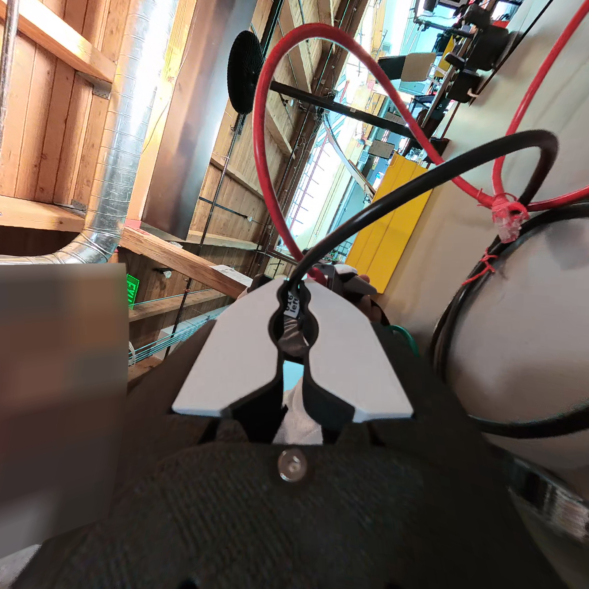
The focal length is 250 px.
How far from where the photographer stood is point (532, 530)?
0.09m

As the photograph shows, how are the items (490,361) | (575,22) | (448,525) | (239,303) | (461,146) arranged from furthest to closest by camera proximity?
(461,146)
(575,22)
(490,361)
(239,303)
(448,525)

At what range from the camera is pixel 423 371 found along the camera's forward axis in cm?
7.7

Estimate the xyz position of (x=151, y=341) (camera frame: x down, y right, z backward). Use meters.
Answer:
(0.792, -2.428, -4.183)

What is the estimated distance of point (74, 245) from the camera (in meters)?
1.88

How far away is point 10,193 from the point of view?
1.96 meters

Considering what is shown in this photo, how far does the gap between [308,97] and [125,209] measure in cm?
165.8

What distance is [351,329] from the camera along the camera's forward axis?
93mm

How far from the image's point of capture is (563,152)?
16.0 cm

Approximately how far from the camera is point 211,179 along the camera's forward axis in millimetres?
4116

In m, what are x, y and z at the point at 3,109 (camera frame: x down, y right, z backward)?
(-1.036, -1.632, -1.386)

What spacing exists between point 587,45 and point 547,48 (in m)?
0.11

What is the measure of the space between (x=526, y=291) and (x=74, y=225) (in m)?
2.93

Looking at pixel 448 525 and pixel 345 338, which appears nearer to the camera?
pixel 448 525

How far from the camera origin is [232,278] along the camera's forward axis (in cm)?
213.5

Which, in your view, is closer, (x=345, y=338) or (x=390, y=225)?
(x=345, y=338)

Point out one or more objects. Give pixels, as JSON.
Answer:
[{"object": "black ethernet cord", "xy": [429, 177]}]

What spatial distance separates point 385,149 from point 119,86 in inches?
123.97
